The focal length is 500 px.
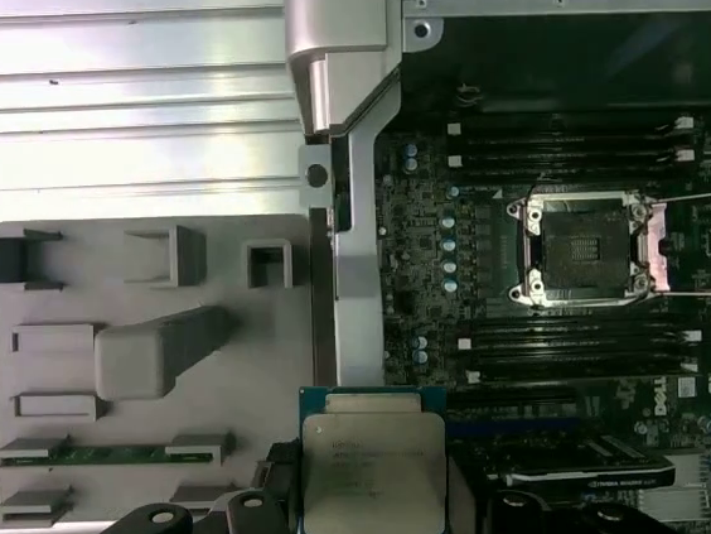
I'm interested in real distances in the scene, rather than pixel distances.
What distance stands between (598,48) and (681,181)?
0.527 ft

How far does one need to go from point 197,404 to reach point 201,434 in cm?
2.1

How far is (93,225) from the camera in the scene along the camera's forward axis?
1.098 ft

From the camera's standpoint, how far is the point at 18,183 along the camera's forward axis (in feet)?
1.111

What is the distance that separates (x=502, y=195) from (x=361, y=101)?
0.178m

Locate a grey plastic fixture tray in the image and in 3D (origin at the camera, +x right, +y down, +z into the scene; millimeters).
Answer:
(132, 366), at (-90, 40, 199)

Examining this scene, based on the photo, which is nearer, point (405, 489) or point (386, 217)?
point (405, 489)

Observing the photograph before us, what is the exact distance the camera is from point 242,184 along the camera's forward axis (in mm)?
344

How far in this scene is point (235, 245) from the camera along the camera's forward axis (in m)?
0.339

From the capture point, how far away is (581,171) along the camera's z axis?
33.2 centimetres

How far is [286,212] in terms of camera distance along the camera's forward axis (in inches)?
13.56

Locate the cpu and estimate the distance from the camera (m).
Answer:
(373, 471), 0.145 m

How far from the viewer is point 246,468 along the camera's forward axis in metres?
0.339

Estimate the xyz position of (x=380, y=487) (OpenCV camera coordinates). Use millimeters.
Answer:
(7, 65, 145)

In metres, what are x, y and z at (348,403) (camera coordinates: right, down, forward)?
(-0.002, 0.040, 0.147)

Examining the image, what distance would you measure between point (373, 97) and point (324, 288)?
16.4 cm

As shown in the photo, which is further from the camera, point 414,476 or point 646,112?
point 646,112

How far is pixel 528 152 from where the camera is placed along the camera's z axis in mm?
331
